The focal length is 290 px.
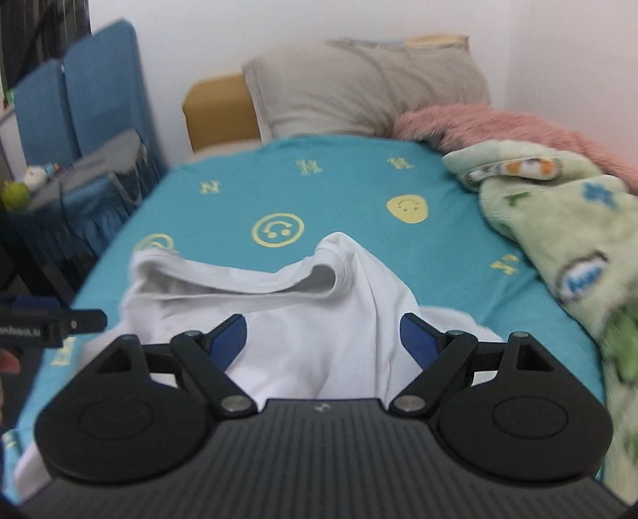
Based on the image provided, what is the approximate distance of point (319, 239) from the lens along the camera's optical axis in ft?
1.327

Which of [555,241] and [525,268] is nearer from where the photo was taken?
[555,241]

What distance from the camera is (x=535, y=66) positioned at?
0.635 m

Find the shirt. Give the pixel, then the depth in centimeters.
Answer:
[303,323], 26.1 centimeters

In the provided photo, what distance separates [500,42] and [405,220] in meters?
0.899

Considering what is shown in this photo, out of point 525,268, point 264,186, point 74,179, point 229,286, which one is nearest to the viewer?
point 229,286

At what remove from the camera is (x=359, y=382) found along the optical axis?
0.218 metres

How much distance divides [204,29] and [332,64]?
18.87 inches

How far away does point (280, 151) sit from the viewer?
62.7cm

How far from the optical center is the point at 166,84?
32.87 inches

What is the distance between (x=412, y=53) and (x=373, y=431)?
88.4 cm

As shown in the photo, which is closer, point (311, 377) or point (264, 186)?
point (311, 377)

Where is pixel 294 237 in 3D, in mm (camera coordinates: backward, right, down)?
(-408, -39, -10)

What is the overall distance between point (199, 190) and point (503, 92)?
1.066m

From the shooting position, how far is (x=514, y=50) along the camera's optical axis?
71.1 cm

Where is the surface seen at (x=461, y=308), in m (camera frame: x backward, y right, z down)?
(-0.300, 0.154, 0.071)

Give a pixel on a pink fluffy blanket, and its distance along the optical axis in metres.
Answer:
[499,128], 0.455 metres

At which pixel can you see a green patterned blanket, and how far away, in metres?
(558, 224), 0.304 metres

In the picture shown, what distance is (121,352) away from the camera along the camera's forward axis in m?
0.073

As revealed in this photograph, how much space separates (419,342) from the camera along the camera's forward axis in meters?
0.111

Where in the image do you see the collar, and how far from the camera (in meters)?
[239, 284], 0.271 meters
